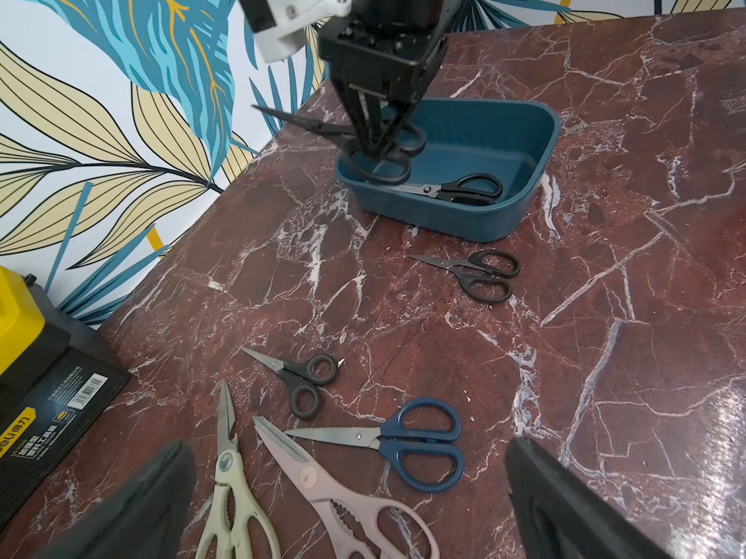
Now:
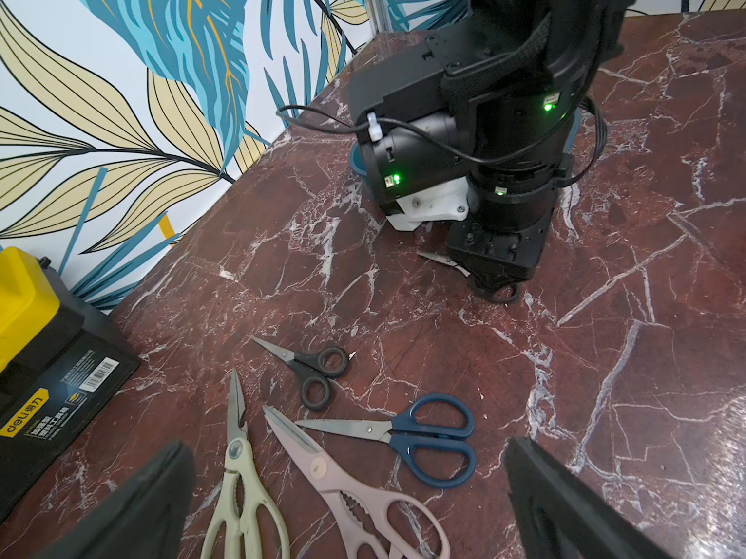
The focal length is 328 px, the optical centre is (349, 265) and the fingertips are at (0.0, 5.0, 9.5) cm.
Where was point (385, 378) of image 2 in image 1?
[374, 384]
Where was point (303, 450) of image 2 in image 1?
[293, 459]
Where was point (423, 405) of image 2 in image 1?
[411, 410]
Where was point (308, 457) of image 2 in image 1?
[298, 467]
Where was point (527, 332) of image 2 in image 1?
[512, 333]
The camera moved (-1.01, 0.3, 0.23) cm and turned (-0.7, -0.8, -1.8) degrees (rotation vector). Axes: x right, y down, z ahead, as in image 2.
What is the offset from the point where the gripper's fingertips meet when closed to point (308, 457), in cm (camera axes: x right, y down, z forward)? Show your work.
In image 1: (298, 467)
Lens distortion: small
With the camera's turn undone = (298, 467) rotated by (0.7, 0.8, 1.8) degrees = (297, 459)
Disparity in x = 297 - 308 = -11 px
Pixels from centre = 297 - 349 = -52 px
Depth = (focal length * move right - pixels from centre * move ahead) / disparity = (328 * (-1.01) - (-52) * 0.23) / (-11) = (-331.28 - (-11.96)) / (-11) = -319.32 / (-11) = 29.0 cm
Right of the camera ~ -3.6 cm
Down from the camera ~ 16.0 cm
From the fingertips = (right, down, depth) - fingertips = (-3.6, 16.0, 29.0) - (0.0, 5.0, 9.5) = (-3.6, 11.0, 19.5) cm
Would the fingertips close on that exact spot? no
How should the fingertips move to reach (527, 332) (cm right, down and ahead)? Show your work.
In image 1: (512, 333)
Lens distortion: small
With the camera's turn undone = (512, 333) rotated by (0.7, 0.8, 1.8) degrees = (515, 334)
Disparity in x = 515 - 527 = -12 px
Pixels from centre = 515 - 349 = 166 px
Depth = (focal length * move right - pixels from centre * move ahead) / disparity = (328 * (-1.01) - 166 * 0.23) / (-12) = (-331.28 - 38.18) / (-12) = -369.46 / (-12) = 30.8 cm
Right of the camera ~ 16.8 cm
Down from the camera ~ 5.9 cm
From the fingertips = (right, down, depth) - fingertips = (16.8, 5.9, 30.8) - (0.0, 5.0, 9.5) = (16.8, 0.9, 21.3) cm
Would the fingertips close on that exact spot? no
